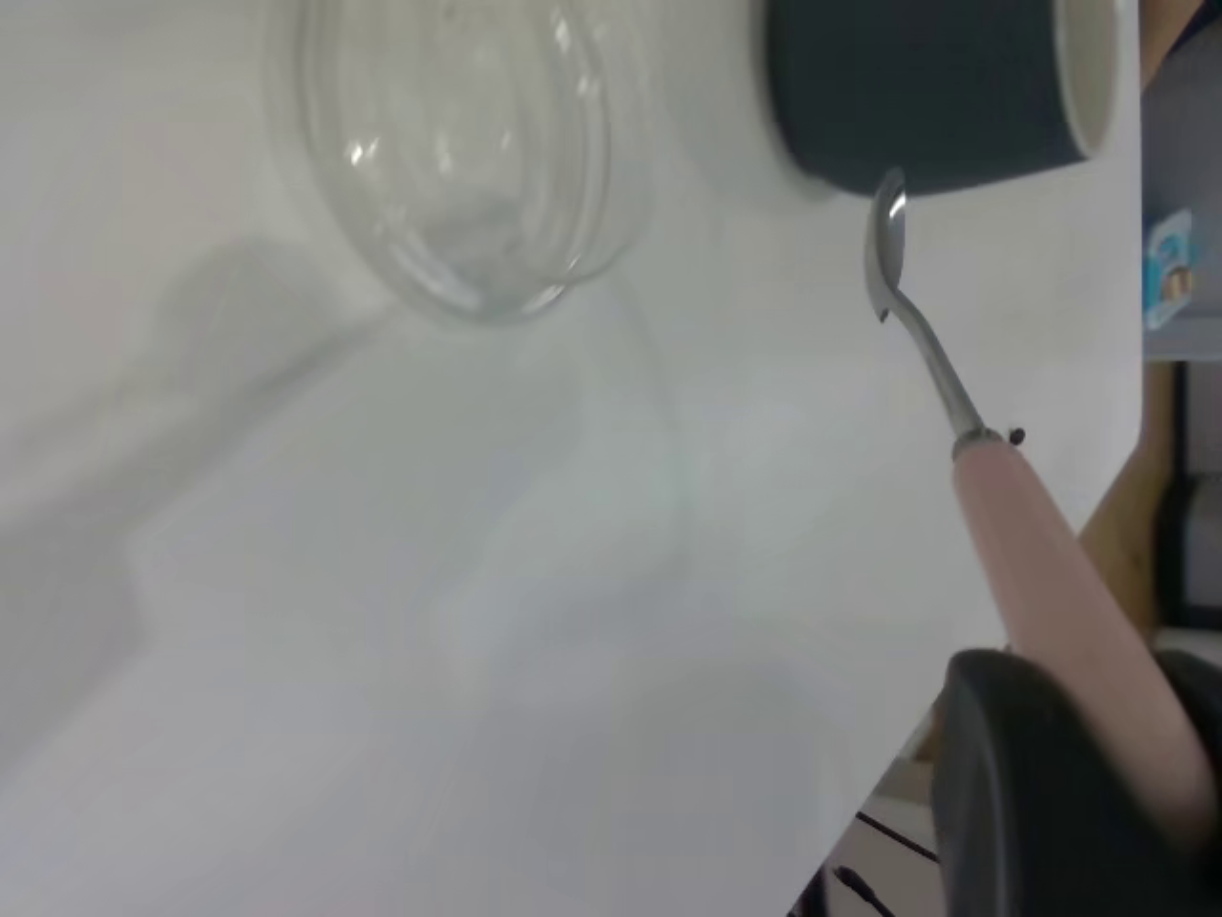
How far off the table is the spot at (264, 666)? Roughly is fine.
0.00 meters

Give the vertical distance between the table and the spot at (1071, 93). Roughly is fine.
0.09 meters

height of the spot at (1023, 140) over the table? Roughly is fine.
0.08 meters

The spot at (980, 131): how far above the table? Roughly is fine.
0.07 meters

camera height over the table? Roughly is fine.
0.18 meters

